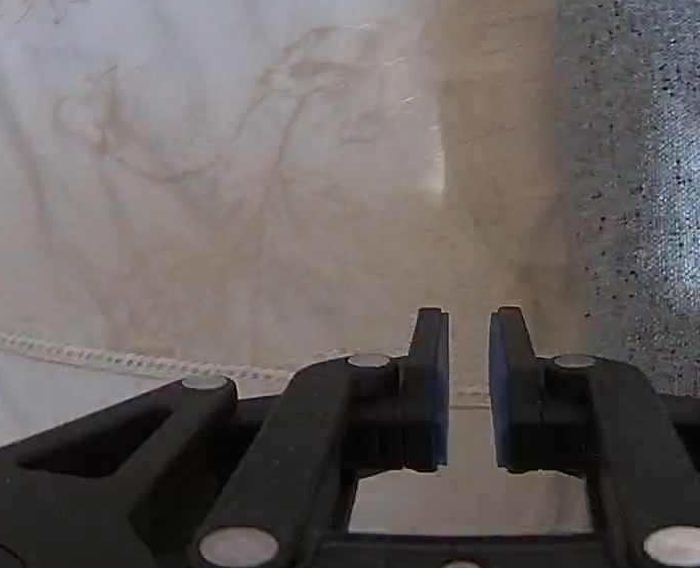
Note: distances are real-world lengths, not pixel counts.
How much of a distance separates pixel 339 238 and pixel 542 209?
0.225 feet

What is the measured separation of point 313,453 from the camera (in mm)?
82

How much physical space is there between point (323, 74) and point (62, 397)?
15.4 centimetres

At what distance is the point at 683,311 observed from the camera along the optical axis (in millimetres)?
179

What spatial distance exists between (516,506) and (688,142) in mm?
114

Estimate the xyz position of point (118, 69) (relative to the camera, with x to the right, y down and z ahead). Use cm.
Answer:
(-9.8, -8.5, 29.4)

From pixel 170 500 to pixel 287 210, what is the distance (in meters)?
0.189

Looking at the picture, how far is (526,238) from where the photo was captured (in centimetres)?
23.9

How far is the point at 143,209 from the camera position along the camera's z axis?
10.80 inches

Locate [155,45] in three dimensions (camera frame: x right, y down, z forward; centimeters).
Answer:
(-8.3, -9.5, 29.3)

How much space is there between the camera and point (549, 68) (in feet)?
0.833

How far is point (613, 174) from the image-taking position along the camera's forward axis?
0.653ft

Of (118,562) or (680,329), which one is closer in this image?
(118,562)

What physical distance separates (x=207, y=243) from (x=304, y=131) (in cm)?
5.3

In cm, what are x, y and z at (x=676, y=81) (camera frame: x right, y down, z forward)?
(9.3, -5.7, 19.5)

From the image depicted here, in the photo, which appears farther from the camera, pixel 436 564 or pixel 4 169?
pixel 4 169

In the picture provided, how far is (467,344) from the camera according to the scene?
23.3cm

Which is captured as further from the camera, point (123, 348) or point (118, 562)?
point (123, 348)

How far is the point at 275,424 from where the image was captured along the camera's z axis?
90mm

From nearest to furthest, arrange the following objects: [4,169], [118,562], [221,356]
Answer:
1. [118,562]
2. [221,356]
3. [4,169]

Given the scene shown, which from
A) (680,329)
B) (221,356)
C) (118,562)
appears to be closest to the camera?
(118,562)

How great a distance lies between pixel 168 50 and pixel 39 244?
3.70 inches

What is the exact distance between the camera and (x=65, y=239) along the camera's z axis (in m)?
0.278
